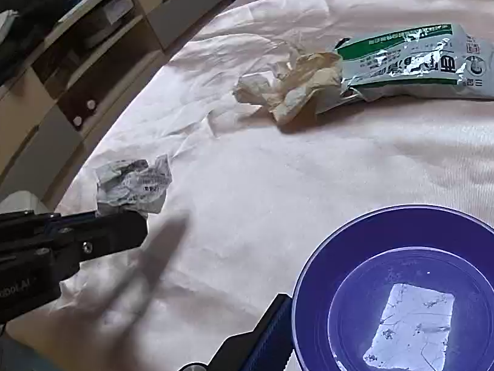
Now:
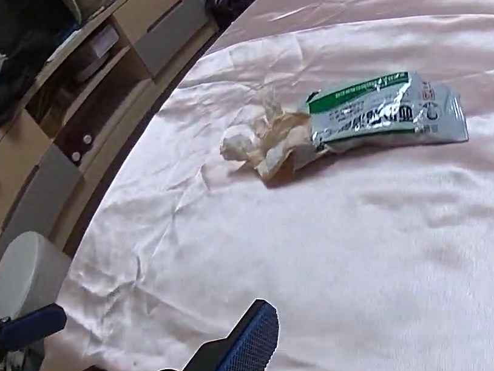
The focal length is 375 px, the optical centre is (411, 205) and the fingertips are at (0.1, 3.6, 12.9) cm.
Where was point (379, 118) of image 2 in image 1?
[418, 65]
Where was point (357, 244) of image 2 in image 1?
[387, 196]
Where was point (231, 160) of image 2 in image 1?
[244, 103]
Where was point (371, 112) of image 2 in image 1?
[409, 59]
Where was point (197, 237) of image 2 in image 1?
[195, 185]
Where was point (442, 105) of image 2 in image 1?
[486, 60]
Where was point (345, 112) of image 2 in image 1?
[379, 60]
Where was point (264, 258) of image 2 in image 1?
[272, 209]
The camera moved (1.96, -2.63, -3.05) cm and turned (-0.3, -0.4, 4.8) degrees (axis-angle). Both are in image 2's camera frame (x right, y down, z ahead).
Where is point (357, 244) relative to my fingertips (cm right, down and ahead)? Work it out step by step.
Match in image 1: (387, 196)
Lens distortion: small
Corrected for the turn = (387, 196) rotated by (0.3, 0.4, -4.8) degrees = (389, 196)
Disparity in y = 196 - 244 = -48 px
Pixels from centre = 196 - 205 = -9 px
Depth = (focal length * move down - pixels from centre * move ahead) / disparity = (375 * (-2.63) - (-9) * (-3.05)) / (-48) = (-986.25 - 27.45) / (-48) = -1013.7 / (-48) = 21.1 cm
Right of the camera = (x - centre x) * depth / focal length = (357 - 411) * 21.1 / 375 = -3.0 cm
Down from the camera = (y - centre y) * depth / focal length = (244 - 205) * 21.1 / 375 = 2.2 cm
Offset = (right, down, depth) - fingertips = (-3.0, 2.2, 21.1) - (0.1, 3.6, 12.9) = (-3.1, -1.4, 8.2) cm
If I closed now, would that point be between the fingertips? no
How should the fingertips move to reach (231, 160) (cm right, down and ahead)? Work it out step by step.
Match in image 1: (244, 103)
Lens distortion: significant, but it mostly cancels in the depth
Corrected for the turn = (244, 103) rotated by (0.3, 0.4, -4.8) degrees = (239, 115)
Disparity in y = 115 - 160 = -45 px
Pixels from centre = 115 - 205 = -90 px
Depth = (focal length * move down - pixels from centre * move ahead) / disparity = (375 * (-2.63) - (-90) * (-3.05)) / (-45) = (-986.25 - 274.5) / (-45) = -1260.75 / (-45) = 28.0 cm
Right of the camera: about -14.7 cm
Down from the camera: about -3.6 cm
Offset = (right, down, depth) - fingertips = (-14.7, -3.6, 28.0) - (0.1, 3.6, 12.9) = (-14.8, -7.2, 15.1) cm
If I closed now, would that point be between the fingertips? no
